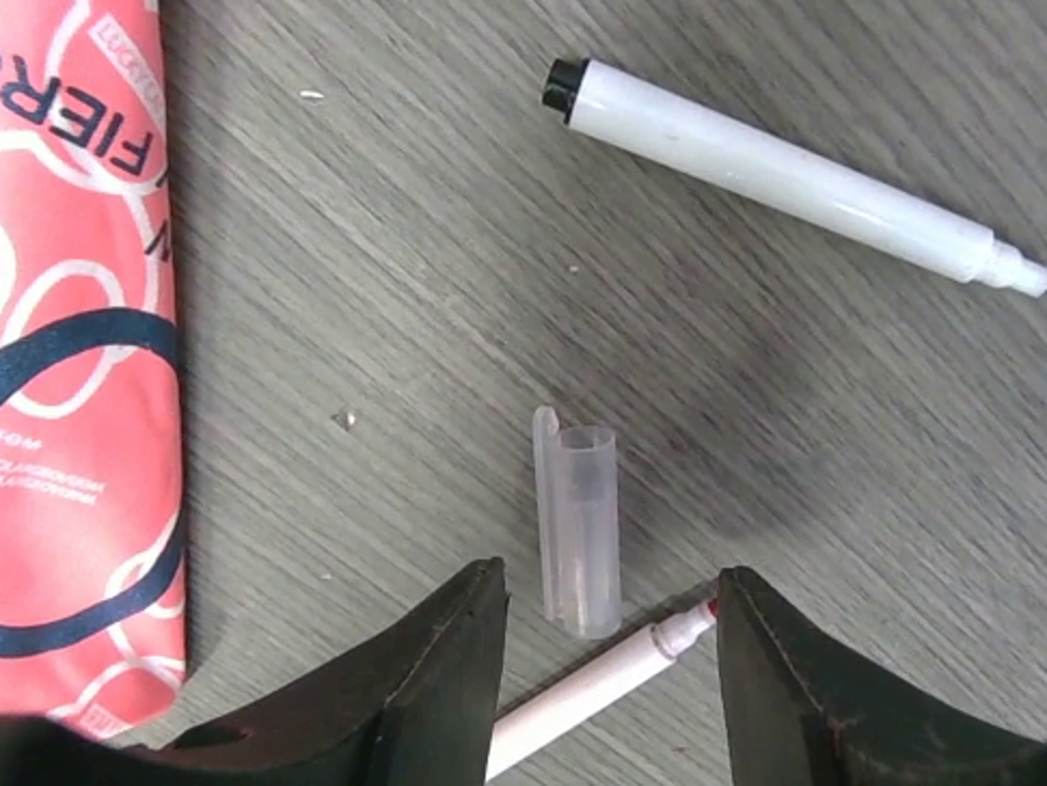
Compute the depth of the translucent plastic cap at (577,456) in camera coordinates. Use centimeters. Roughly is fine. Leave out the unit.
15
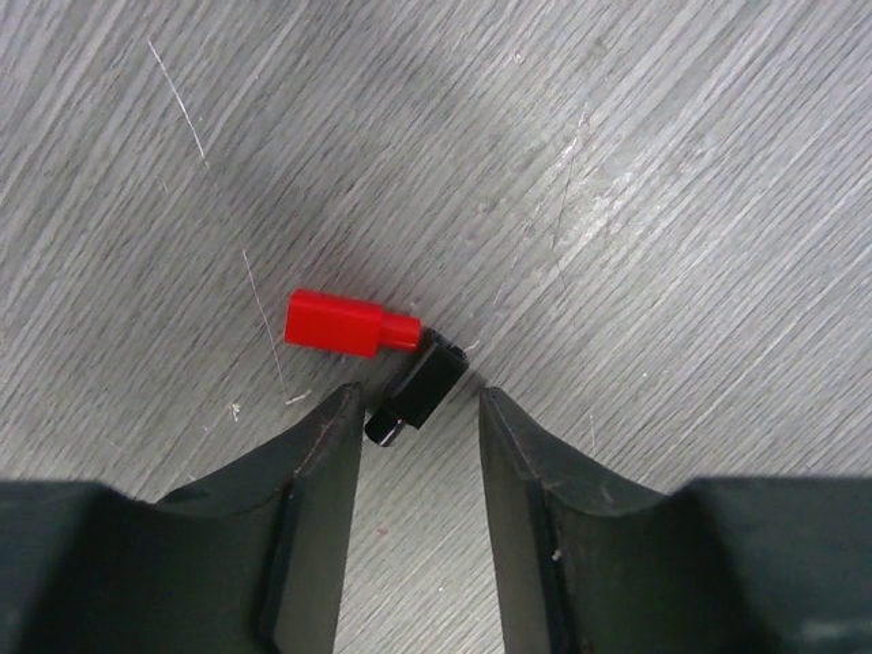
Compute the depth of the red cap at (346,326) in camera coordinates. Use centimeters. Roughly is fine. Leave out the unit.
13
